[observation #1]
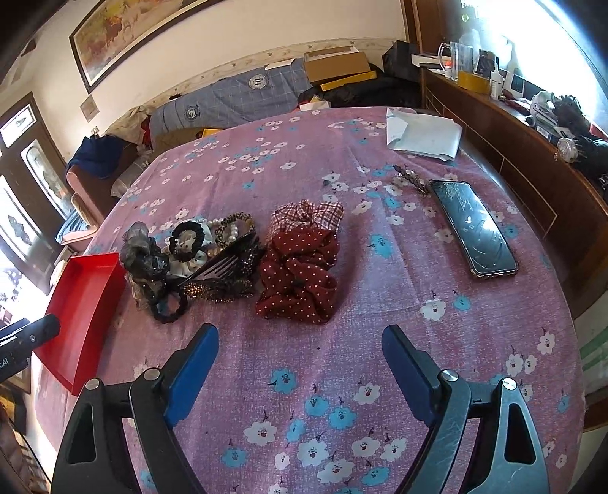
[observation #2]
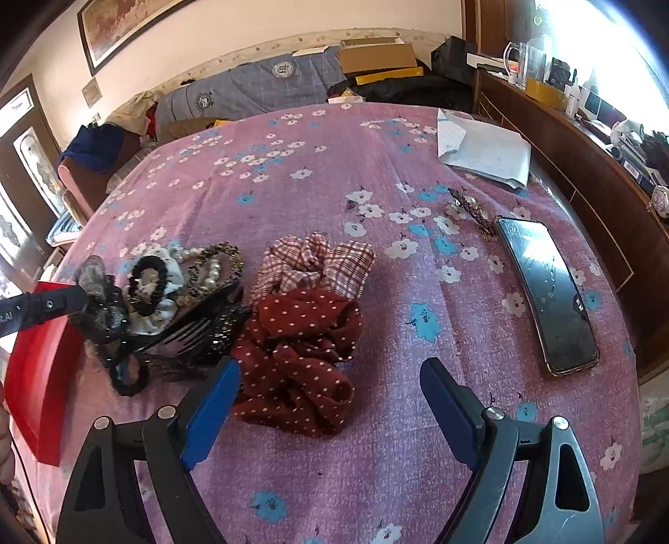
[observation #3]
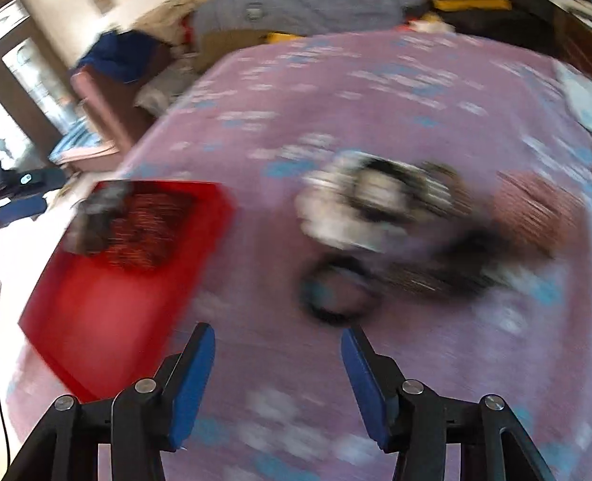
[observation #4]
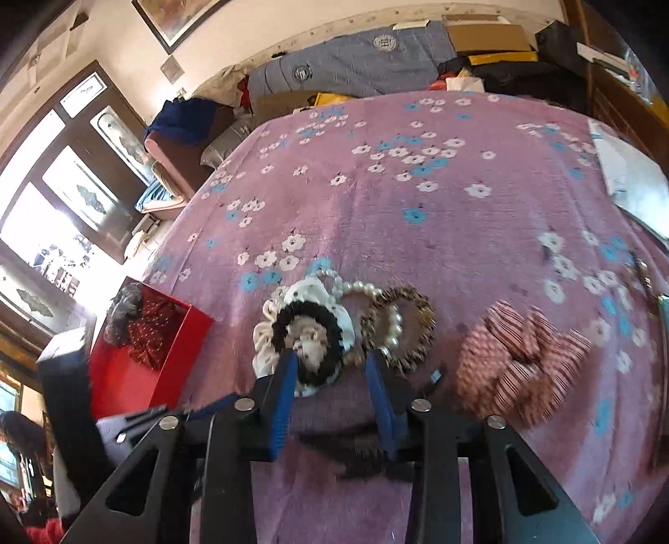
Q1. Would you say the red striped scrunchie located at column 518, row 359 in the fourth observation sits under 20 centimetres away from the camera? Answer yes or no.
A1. Yes

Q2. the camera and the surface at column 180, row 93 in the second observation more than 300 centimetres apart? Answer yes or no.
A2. No

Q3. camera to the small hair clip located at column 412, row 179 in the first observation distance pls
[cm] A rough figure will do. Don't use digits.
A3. Twenty-nine centimetres

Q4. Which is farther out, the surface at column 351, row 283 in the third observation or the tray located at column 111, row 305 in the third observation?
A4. The tray located at column 111, row 305 in the third observation

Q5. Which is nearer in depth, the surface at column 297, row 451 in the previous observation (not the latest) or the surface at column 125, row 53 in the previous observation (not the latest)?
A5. The surface at column 297, row 451 in the previous observation (not the latest)

